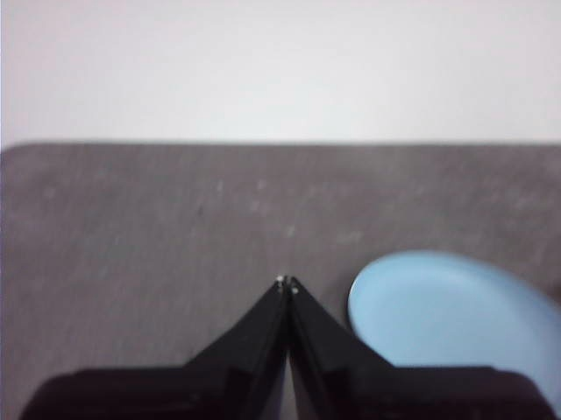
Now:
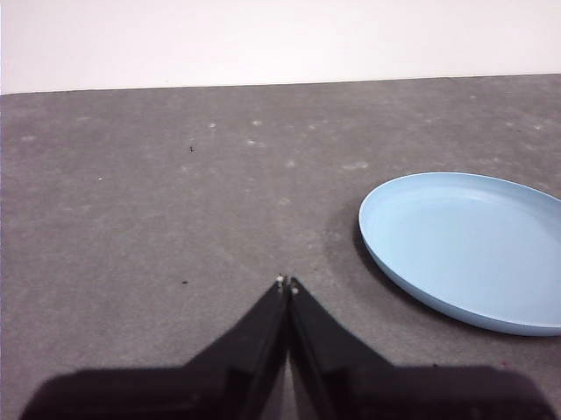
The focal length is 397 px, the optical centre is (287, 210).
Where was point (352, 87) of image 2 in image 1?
[351, 149]
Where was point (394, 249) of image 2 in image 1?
[379, 330]
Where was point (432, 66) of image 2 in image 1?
[426, 133]
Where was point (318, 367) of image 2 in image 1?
on the gripper
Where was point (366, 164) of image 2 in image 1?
[360, 236]
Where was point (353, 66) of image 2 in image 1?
[353, 130]
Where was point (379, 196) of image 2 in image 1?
[371, 273]
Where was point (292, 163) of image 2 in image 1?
[292, 230]
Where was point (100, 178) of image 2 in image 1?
[116, 240]
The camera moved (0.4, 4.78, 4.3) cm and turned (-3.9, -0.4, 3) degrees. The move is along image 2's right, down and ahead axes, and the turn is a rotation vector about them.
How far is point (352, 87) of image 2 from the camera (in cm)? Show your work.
In image 1: (351, 149)
Lens distortion: small
Corrected for the turn = (351, 149) rotated by (3.9, 0.4, -3) degrees = (351, 118)
Parallax in y = 118 - 87 = 31 px
Pixels from centre = 118 - 210 = -92 px
Depth = (focal length * move down - pixels from centre * move ahead) / parallax = (397 * 4.78 - (-92) * 4.3) / 31 = (1897.66 - (-395.6)) / 31 = 2293.26 / 31 = 74.0 cm
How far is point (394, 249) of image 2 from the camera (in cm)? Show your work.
In image 1: (379, 330)
Lens distortion: small
Corrected for the turn = (379, 330) rotated by (3.9, 0.4, -3) degrees = (386, 296)
Parallax in y = 296 - 249 = 47 px
Pixels from centre = 296 - 210 = 86 px
Depth = (focal length * move down - pixels from centre * move ahead) / parallax = (397 * 4.78 - 86 * 4.3) / 47 = (1897.66 - 369.8) / 47 = 1527.86 / 47 = 32.5 cm
